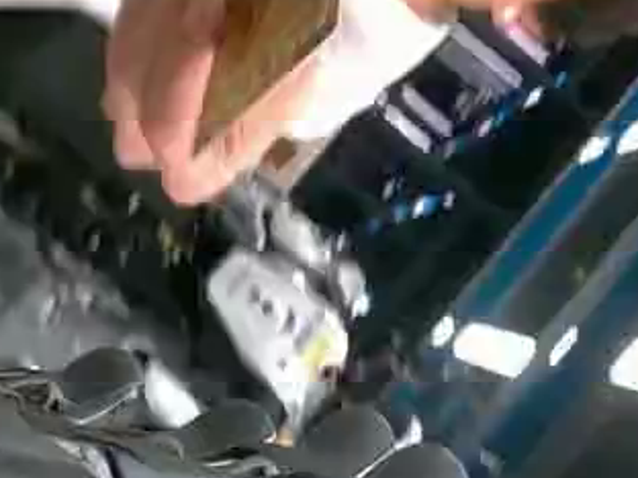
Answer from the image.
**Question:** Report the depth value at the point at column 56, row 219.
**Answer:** 214 cm.

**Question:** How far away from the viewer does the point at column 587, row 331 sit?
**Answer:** 420 cm.

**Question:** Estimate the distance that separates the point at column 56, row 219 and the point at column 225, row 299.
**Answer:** 47 cm.

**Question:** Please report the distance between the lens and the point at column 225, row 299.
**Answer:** 207 cm.

